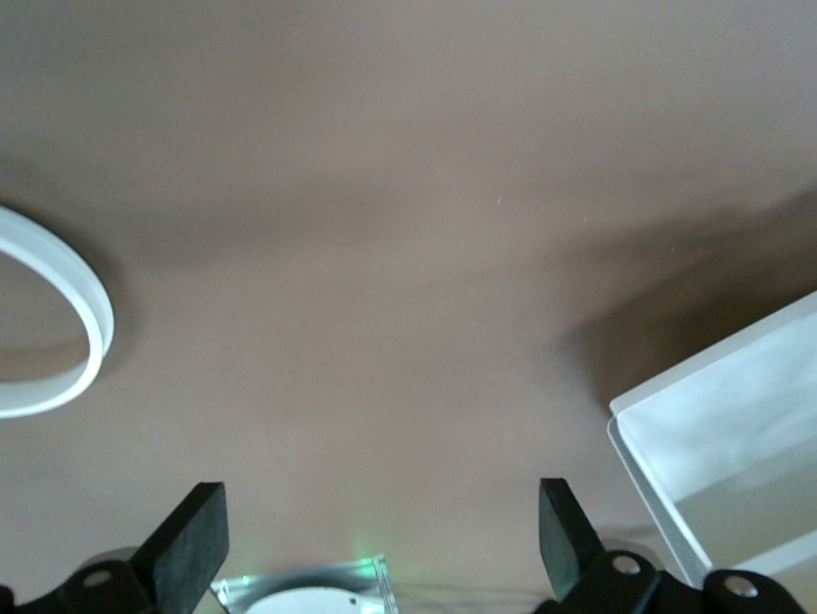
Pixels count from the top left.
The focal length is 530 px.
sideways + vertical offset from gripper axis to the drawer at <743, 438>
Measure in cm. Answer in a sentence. Shift 27.4 centimetres right and 8.0 centimetres down.
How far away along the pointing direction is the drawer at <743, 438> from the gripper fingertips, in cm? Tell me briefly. About 25.8 centimetres.
